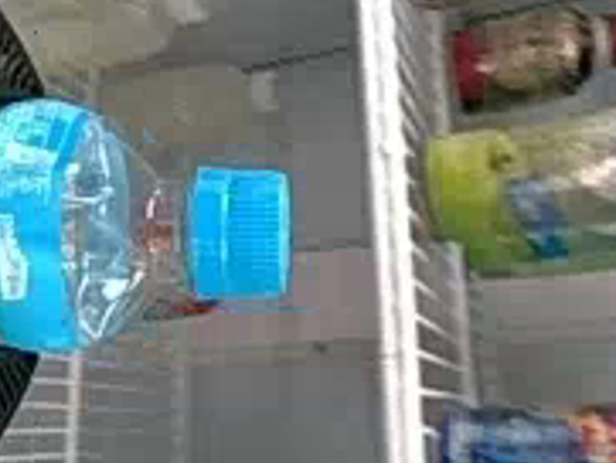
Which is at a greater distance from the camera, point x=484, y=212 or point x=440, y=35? point x=440, y=35
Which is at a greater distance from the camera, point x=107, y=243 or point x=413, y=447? point x=413, y=447
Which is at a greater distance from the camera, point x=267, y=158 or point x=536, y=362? point x=267, y=158
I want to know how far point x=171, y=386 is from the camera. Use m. about 0.695 meters
